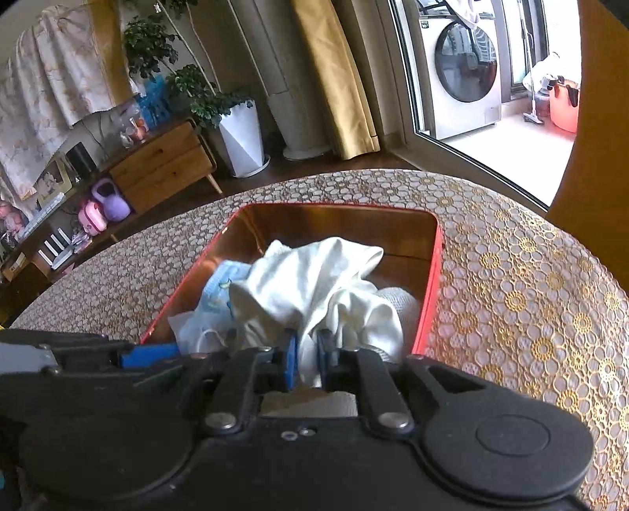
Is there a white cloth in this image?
yes
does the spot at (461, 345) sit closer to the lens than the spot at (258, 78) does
yes
